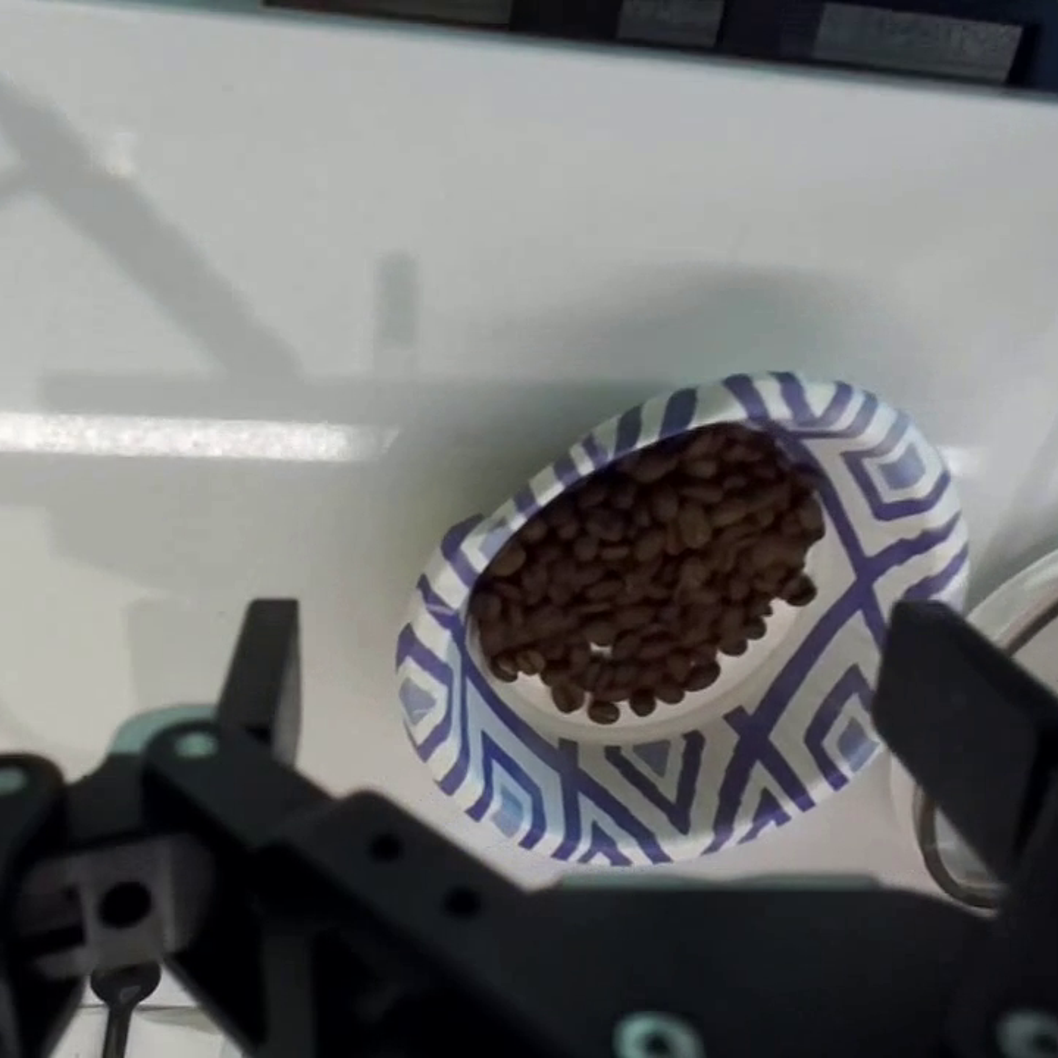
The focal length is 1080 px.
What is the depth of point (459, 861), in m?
0.091
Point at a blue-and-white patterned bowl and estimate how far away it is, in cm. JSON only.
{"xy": [659, 795], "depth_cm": 31.7}
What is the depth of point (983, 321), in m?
0.284
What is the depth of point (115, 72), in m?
0.220
